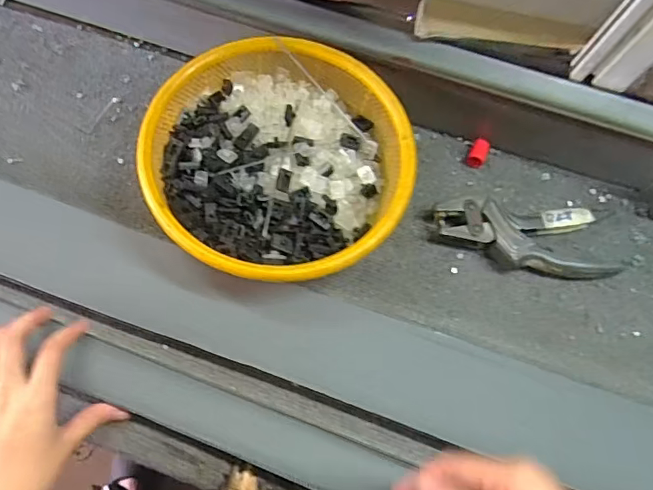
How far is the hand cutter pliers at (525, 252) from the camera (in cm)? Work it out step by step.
Edges: (432, 209), (626, 267)
True span across the view ≈ 19.0 cm
Apparent span = √((626 − 432)² + (267 − 209)²) = 202 px
Focal length ≈ 520 px
Depth = focal length × true span / apparent span = 520 × 19.0 / 202 = 48.9 cm
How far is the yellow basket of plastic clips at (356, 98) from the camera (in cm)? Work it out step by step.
Edges: (135, 158), (417, 158)
True span across the view ≈ 25.0 cm
Apparent span = 417 − 135 = 282 px
Depth = focal length × true span / apparent span = 520 × 25.0 / 282 = 46.1 cm
